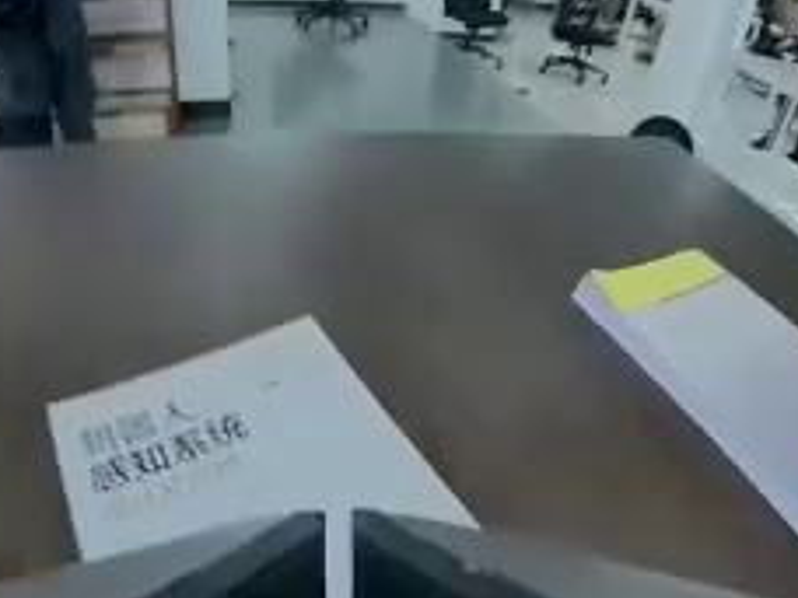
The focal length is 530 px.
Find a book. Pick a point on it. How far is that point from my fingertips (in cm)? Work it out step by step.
Where the fingertips would meet: at (301, 506), depth ≈ 10.7 cm
Book: at (239, 421), depth ≈ 32.0 cm
Forward = object depth - fingertip depth = 32.0 - 10.7 = 21.3 cm
Right of the fingertips ≈ -5.2 cm
Down from the fingertips ≈ 5.0 cm
Total distance = √(forward² + right² + down²) = √(21.3² + (-5.2)² + 5.0²) = 22.5 cm
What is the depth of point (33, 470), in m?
0.279
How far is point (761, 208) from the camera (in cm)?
61.2
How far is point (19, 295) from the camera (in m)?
0.401
